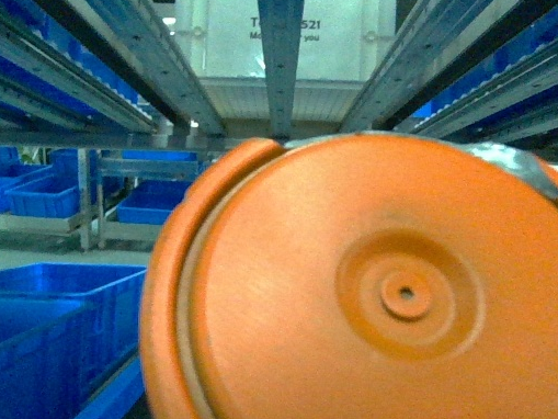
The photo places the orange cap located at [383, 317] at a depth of eleven centimetres.
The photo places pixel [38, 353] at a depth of fifty-two centimetres.
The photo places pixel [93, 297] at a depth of seventy-three centimetres.
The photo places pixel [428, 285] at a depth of eleven centimetres.
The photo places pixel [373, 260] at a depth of twelve centimetres.
